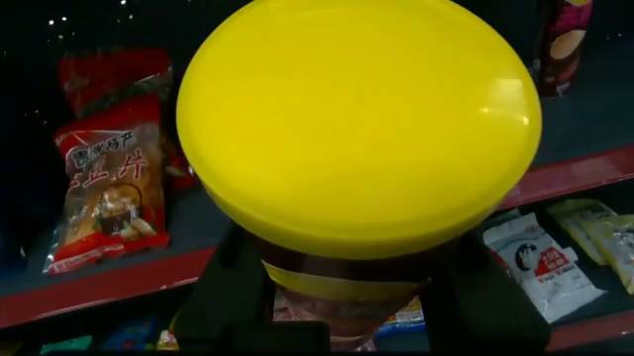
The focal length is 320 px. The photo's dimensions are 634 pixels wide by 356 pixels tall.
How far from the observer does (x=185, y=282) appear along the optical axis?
0.384m

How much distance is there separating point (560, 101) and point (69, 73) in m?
0.797

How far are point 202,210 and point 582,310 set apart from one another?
0.737 m

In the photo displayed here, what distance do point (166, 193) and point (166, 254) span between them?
0.172m

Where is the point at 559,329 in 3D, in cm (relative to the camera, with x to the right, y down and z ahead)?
(46.5, 28.8, 61.5)

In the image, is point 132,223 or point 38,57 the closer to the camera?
point 132,223

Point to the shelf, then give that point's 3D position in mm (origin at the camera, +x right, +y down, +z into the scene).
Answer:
(581,170), at (287, -11, 349)

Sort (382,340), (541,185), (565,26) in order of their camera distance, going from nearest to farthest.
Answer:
(541,185) < (565,26) < (382,340)

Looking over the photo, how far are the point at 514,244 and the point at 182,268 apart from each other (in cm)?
68.7

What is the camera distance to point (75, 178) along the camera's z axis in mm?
459

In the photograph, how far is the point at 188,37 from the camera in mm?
544

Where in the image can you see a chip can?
[359, 118]

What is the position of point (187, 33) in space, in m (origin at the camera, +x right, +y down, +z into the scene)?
(-0.221, -0.251, 0.541)

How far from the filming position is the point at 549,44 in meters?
0.486

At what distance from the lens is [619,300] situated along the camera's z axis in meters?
0.630

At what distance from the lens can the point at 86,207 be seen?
16.93 inches

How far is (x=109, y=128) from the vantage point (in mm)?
488

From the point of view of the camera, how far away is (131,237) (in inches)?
16.08

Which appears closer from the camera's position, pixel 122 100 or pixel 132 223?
pixel 132 223
